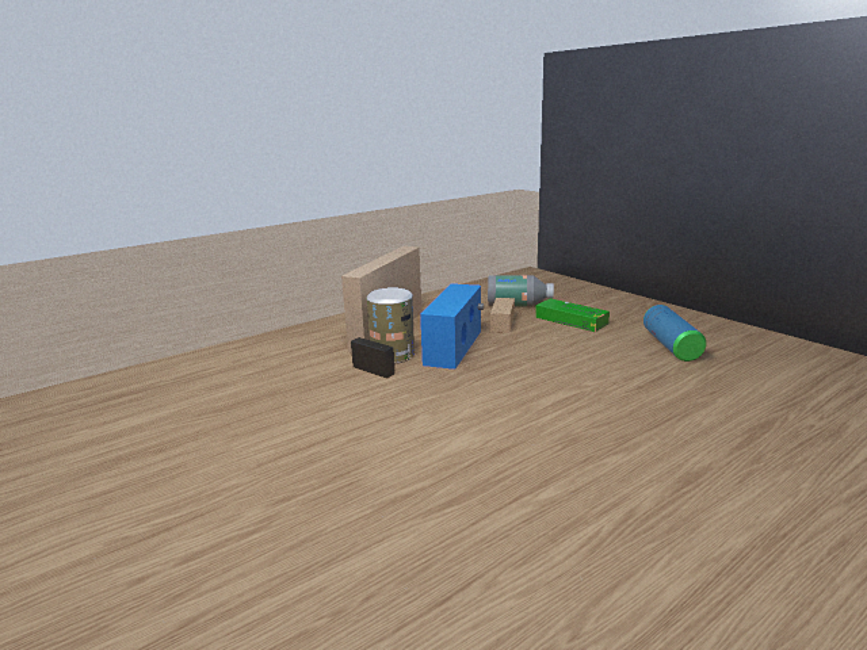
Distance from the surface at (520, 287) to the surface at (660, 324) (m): 0.290
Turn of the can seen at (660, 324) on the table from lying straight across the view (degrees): 88
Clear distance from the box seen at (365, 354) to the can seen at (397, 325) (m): 0.016
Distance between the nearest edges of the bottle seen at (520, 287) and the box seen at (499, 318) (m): 0.030
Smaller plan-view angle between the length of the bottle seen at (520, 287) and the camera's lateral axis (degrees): 8
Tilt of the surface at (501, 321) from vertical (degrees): 0
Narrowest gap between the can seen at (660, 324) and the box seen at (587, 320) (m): 0.067
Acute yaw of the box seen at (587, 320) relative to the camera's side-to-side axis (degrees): 42
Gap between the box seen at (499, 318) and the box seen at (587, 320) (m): 0.041
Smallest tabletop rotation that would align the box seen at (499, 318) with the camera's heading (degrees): 13
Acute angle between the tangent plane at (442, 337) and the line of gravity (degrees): 0
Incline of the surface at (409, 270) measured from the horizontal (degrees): 90
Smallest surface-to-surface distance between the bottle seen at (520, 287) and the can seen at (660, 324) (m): 0.197
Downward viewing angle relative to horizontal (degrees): 21
